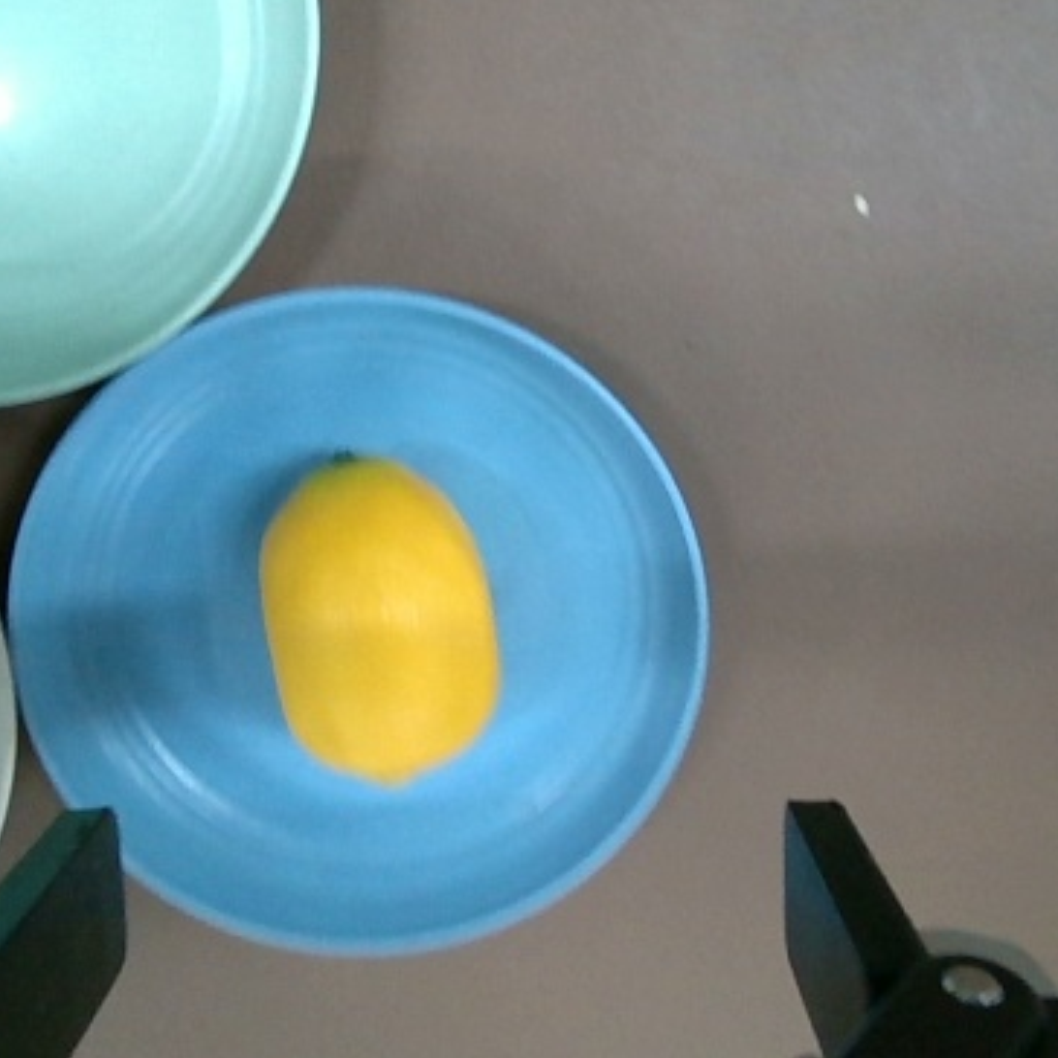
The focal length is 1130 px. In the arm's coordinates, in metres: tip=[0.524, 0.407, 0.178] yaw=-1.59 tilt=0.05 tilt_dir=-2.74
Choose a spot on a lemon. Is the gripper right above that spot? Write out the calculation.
Lemon: pixel (376, 582)
Going straight down, the gripper lands at: (471, 568)
Gap right in the picture ≈ -0.024 m
Gap up in the picture ≈ 0.000 m
Picture right, in the arm's axes = (cos(yaw), sin(yaw)) = (cos(-1.59), sin(-1.59)) = (-0.019, -1.000)
Picture up, in the arm's axes = (-sin(yaw), cos(yaw)) = (1.000, -0.019)
Move = gap right * picture right + gap up * picture up = -0.024 * (-0.019, -1.000) + 0.000 * (1.000, -0.019) = (0.000, 0.024) m
Goal = tip + move = (0.524, 0.407) + (0.000, 0.024) = (0.524, 0.431) m
Length of the move = sqrt(0.000^2 + 0.024^2) = 0.024 m
Lined up (within 0.02 m)? 0.024 >= 0.02, so no
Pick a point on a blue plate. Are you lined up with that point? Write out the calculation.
Blue plate: pixel (155, 722)
Going straight down, the gripper lands at: (471, 568)
Gap right in the picture ≈ -0.097 m
Gap up in the picture ≈ -0.058 m
Picture right, in the arm's axes = (cos(yaw), sin(yaw)) = (cos(-1.59), sin(-1.59)) = (-0.019, -1.000)
Picture up, in the arm's axes = (-sin(yaw), cos(yaw)) = (1.000, -0.019)
Move = gap right * picture right + gap up * picture up = -0.097 * (-0.019, -1.000) + (-0.058) * (1.000, -0.019) = (-0.056, 0.098) m
Goal = tip + move = (0.524, 0.407) + (-0.056, 0.098) = (0.468, 0.505) m
Length of the move = sqrt((-0.056)^2 + 0.098^2) = 0.113 m
Lined up (within 0.02 m)? 0.113 >= 0.02, so no
